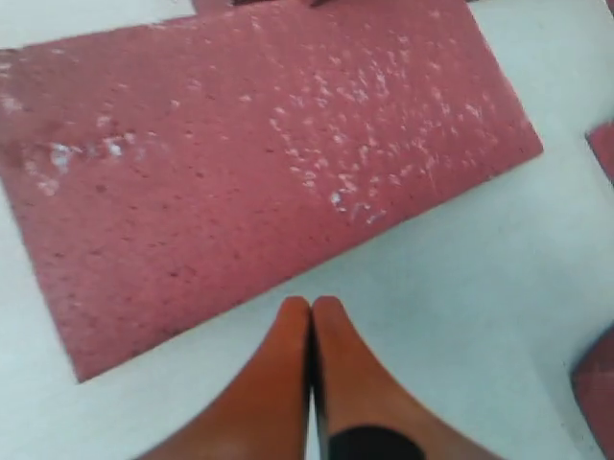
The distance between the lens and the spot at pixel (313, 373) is 9.9 cm.
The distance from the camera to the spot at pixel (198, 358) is 20.9 cm.
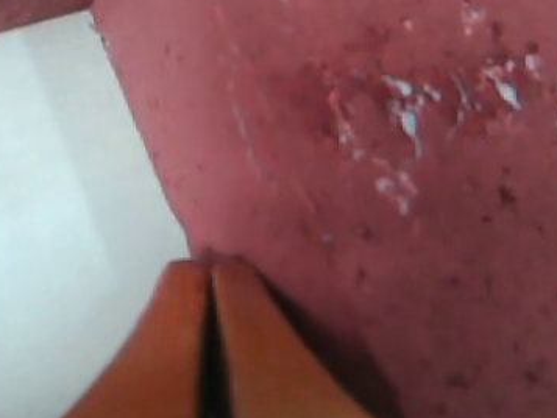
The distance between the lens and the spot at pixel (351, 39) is 10.2 cm.
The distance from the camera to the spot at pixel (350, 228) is 9.9 cm.
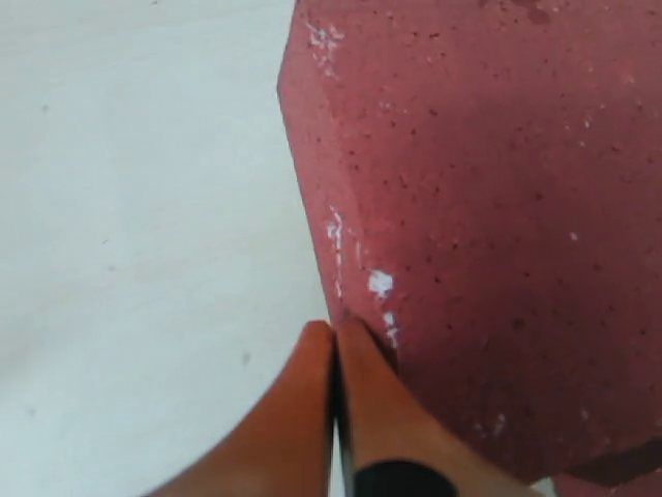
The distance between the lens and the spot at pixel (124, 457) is 22.8 cm.
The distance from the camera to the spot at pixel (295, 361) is 9.5 cm.
